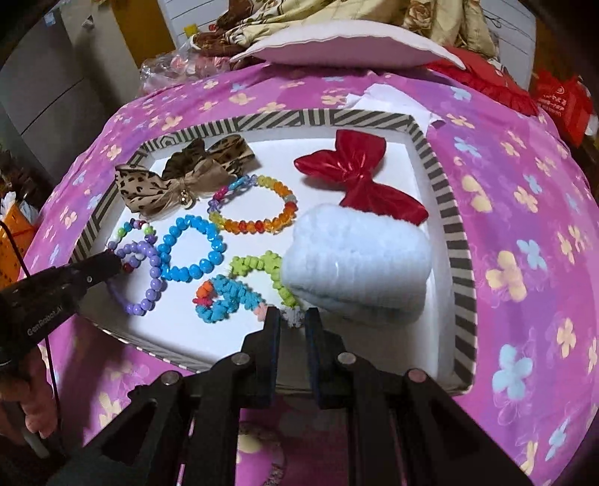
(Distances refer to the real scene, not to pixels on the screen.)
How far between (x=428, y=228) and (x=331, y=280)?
9.4 centimetres

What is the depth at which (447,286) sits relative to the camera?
111mm

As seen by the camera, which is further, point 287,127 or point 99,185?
point 99,185

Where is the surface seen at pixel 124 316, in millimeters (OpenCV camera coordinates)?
(-138, 51, 151)

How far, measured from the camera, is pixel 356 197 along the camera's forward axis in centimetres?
14.6

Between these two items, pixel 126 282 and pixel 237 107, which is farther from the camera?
pixel 237 107

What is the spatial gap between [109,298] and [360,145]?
260 mm

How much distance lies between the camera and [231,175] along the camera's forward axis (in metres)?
0.183

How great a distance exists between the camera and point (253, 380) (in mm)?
71

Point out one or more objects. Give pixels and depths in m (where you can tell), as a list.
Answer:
- folded white paper (389, 97): 0.234 m
- rainbow bracelet (254, 206)
- red bow (359, 175): 0.154 m
- blue bead bracelet (191, 246)
- pale blue fluffy roll (356, 261): 0.102 m

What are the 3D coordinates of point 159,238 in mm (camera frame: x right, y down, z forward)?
(-118, -15, 185)

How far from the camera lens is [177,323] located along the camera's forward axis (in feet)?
0.466

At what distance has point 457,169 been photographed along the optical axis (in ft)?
0.506

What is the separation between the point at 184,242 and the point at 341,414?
170mm

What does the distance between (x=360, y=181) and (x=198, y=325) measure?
15.0cm

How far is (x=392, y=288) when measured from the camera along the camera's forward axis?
0.315 feet

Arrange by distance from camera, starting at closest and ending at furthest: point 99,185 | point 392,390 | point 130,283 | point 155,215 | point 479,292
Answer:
point 392,390 < point 479,292 < point 130,283 < point 155,215 < point 99,185

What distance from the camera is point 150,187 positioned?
183 mm
